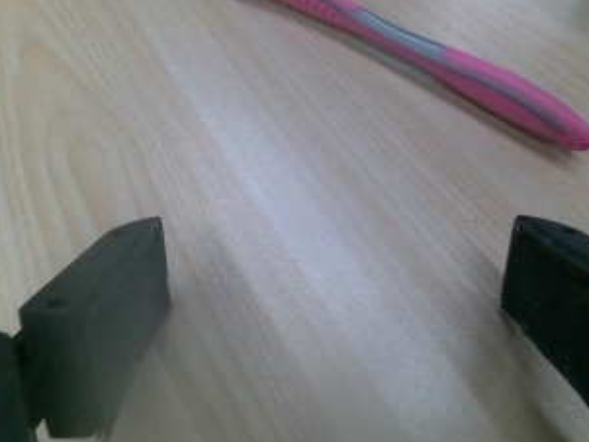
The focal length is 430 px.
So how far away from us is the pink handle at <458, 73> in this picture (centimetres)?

I'd estimate 12.6 centimetres.

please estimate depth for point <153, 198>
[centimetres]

11.9 centimetres.

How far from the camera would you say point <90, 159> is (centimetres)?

About 12.5 centimetres from the camera.

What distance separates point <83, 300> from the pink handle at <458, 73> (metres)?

Just about 0.117 metres.

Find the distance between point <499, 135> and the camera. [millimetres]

Estimated at 126 millimetres.

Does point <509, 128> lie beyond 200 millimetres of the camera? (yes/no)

No.

